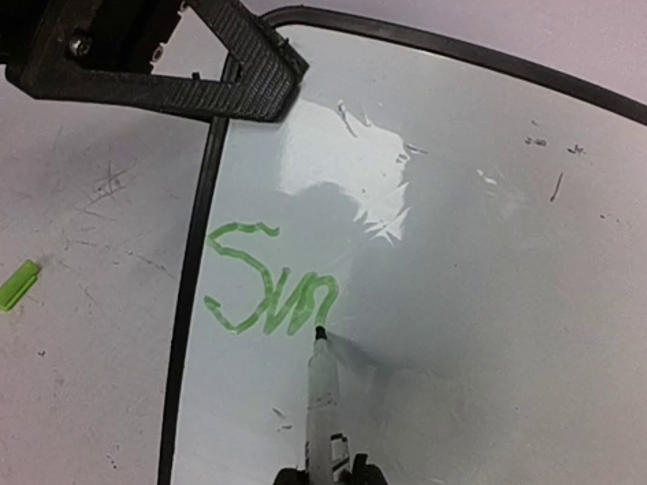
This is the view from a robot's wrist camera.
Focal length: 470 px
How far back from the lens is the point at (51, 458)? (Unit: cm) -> 20.5 centimeters
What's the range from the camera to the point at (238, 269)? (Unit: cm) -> 13.5 centimeters
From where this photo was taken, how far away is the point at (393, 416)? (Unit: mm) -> 134 millimeters
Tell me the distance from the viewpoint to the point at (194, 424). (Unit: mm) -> 147 millimeters
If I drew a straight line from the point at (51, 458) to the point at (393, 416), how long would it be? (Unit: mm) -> 192 millimeters
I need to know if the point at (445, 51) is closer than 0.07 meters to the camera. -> No
